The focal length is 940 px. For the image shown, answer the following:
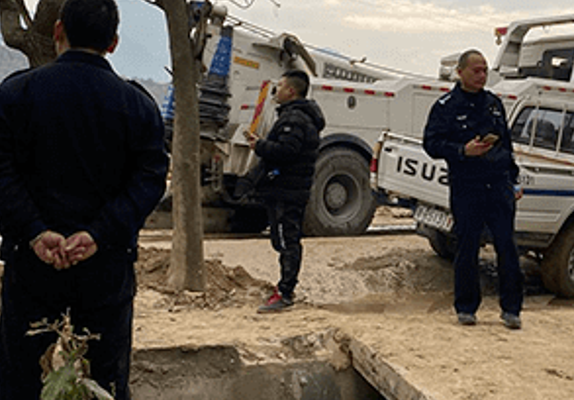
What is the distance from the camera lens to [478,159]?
672cm

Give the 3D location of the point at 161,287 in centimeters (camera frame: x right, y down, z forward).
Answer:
(-105, 74, 832)

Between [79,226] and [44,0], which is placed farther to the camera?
[44,0]

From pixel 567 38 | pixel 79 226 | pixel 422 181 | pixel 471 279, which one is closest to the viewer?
pixel 79 226

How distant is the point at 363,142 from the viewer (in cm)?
1264

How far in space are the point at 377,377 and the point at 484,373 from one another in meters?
0.70

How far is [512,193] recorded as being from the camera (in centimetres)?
681

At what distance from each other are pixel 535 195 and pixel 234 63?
5355 mm

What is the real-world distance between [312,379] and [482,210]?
1.74 metres

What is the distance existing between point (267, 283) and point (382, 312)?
1.42 m

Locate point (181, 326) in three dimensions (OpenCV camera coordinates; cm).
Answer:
(-73, 90, 691)

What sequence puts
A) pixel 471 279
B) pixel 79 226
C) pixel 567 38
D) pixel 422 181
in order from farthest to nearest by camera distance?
pixel 567 38 > pixel 422 181 > pixel 471 279 > pixel 79 226

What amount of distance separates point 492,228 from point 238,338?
2.00 m

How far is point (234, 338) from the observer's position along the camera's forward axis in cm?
654

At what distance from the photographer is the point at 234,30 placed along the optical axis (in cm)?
1297

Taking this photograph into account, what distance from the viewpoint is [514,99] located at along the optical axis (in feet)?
33.8

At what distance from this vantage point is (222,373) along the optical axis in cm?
619

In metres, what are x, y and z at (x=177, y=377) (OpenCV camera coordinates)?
(-0.67, 1.11, 6.11)

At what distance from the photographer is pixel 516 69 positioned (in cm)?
1298

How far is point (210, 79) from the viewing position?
13.0 m

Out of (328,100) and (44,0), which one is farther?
(328,100)

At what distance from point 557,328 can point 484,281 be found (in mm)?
2976

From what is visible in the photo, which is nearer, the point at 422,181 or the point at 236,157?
the point at 422,181
